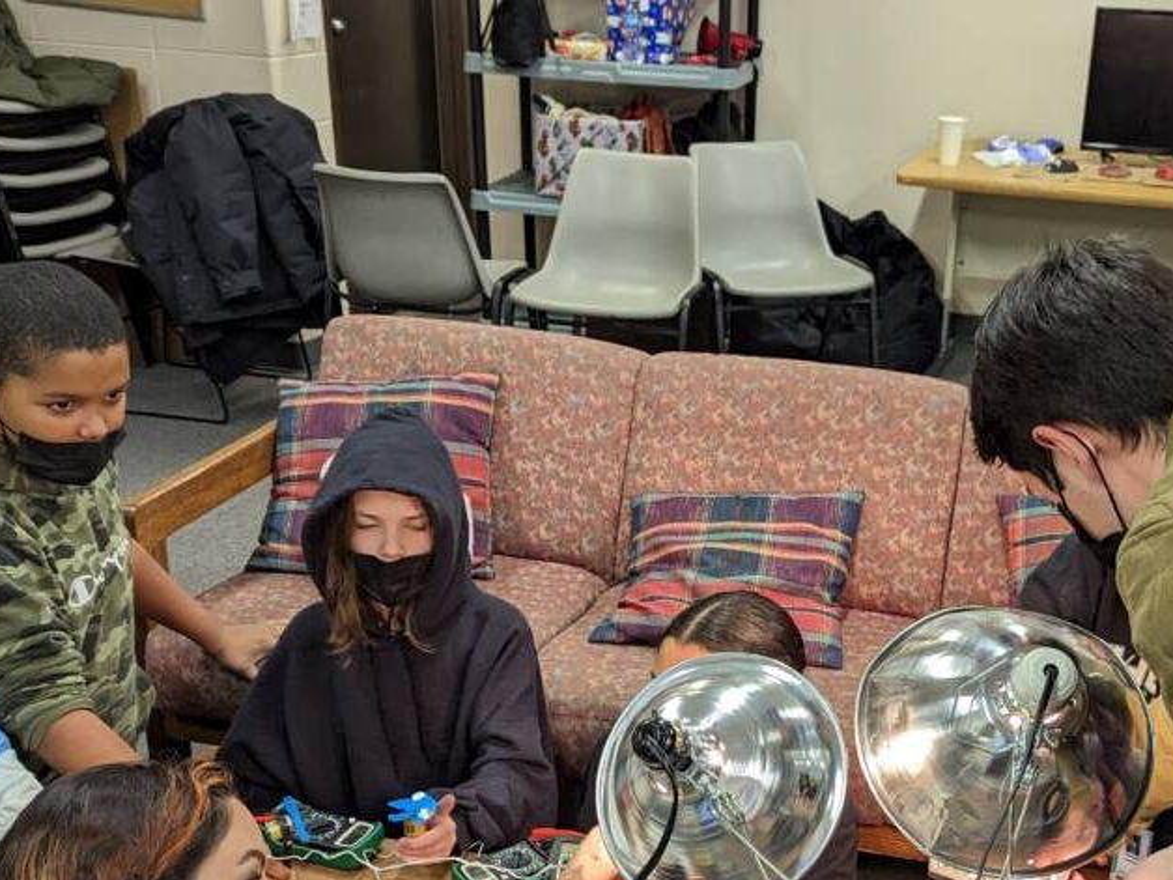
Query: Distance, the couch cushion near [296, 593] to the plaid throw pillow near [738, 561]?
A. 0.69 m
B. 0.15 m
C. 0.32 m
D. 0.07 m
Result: A
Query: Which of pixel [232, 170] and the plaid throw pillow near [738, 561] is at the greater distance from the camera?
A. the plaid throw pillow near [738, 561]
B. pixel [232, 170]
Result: B
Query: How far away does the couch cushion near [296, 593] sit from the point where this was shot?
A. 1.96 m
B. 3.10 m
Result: B
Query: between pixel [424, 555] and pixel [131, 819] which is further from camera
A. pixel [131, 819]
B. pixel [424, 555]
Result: B
